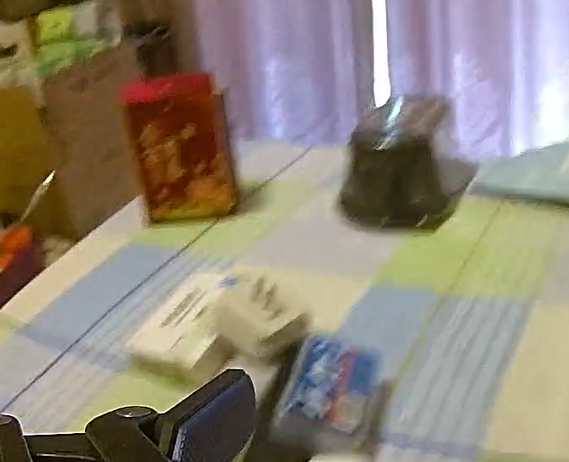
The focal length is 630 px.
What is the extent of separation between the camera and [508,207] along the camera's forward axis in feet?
2.12

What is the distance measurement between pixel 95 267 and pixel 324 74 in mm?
1195

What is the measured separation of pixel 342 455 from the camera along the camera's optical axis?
38.0 cm

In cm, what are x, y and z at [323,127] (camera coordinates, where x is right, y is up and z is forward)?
(10.7, 29.3, 179.2)

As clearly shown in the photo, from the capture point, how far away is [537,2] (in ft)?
4.53

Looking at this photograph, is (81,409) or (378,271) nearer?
(81,409)

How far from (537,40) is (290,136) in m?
0.75

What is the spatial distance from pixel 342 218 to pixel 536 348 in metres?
0.28

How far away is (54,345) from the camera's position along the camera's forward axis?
21.74 inches

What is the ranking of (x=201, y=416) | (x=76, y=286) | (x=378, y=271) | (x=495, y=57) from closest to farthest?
1. (x=201, y=416)
2. (x=378, y=271)
3. (x=76, y=286)
4. (x=495, y=57)

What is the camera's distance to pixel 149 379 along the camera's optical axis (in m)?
0.49

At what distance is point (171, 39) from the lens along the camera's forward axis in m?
1.91

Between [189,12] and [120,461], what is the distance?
1.88 meters

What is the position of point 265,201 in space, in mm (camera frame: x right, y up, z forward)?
(-22, 34, 738)

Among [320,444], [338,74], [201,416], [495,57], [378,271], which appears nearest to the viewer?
[201,416]

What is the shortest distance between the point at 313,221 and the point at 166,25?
4.671 ft

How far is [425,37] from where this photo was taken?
5.097 ft

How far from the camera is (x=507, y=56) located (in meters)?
1.49

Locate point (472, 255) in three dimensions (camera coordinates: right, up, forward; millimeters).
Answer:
(174, -23, 575)

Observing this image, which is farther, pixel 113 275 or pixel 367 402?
pixel 113 275

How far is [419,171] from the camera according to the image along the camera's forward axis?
62.7 cm

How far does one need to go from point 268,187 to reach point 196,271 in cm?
18.7

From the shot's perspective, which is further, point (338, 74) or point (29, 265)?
point (338, 74)
